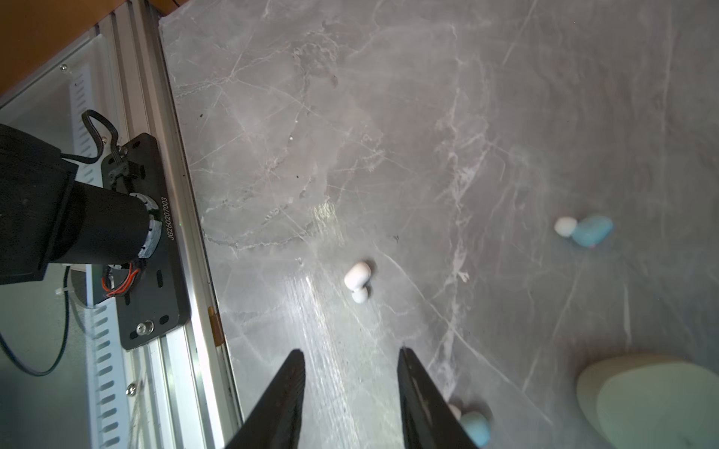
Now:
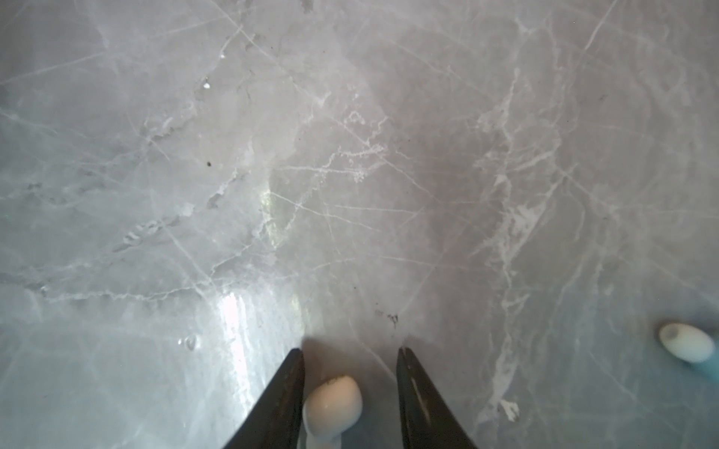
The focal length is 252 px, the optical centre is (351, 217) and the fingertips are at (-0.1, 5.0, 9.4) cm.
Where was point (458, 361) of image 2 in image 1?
[432, 255]
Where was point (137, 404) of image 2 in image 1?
[281, 289]
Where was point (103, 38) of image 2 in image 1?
[242, 126]
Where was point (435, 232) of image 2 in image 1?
[415, 190]
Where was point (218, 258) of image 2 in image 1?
[307, 220]
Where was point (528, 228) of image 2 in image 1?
[469, 179]
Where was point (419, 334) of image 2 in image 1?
[410, 244]
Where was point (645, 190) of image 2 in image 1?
[546, 143]
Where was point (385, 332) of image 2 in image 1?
[392, 245]
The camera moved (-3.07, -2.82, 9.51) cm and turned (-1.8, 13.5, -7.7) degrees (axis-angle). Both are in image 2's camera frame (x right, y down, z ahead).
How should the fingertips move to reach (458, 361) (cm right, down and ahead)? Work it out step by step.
In image 1: (432, 255)
Lens distortion: small
Corrected for the turn = (432, 255) rotated by (1.8, -13.5, 7.7) degrees = (365, 252)
Disparity in y = 252 − 361 = -109 px
Pixels from centre = 252 − 217 = 35 px
Depth = (focal length × move down − pixels from centre × move ahead) / disparity = (252 × (-2.82) − 35 × 9.51) / (-109) = (-710.64 − 332.85) / (-109) = -1043.49 / (-109) = 9.6 cm
Right of the camera ≈ 4.1 cm
Down from the camera ≈ 5.1 cm
From the fingertips = (right, down, depth) − fingertips = (4.1, 5.1, 9.6) − (-0.1, 5.0, 9.4) = (4.2, 0.1, 0.2) cm
If I closed now, would that point be between the fingertips? maybe
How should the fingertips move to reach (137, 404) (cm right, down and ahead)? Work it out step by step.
In image 1: (281, 289)
Lens distortion: small
Corrected for the turn = (281, 289) rotated by (1.8, -13.5, 7.7) degrees = (202, 272)
Disparity in y = 272 − 404 = -132 px
Pixels from centre = 272 − 217 = 55 px
Depth = (focal length × move down − pixels from centre × move ahead) / disparity = (252 × (-2.82) − 55 × 9.51) / (-132) = (-710.64 − 523.05) / (-132) = -1233.69 / (-132) = 9.3 cm
Right of the camera ≈ -7.9 cm
Down from the camera ≈ 6.5 cm
From the fingertips = (right, down, depth) − fingertips = (-7.9, 6.5, 9.3) − (-0.1, 5.0, 9.4) = (-7.8, 1.5, -0.1) cm
If I closed now, would that point be between the fingertips? no
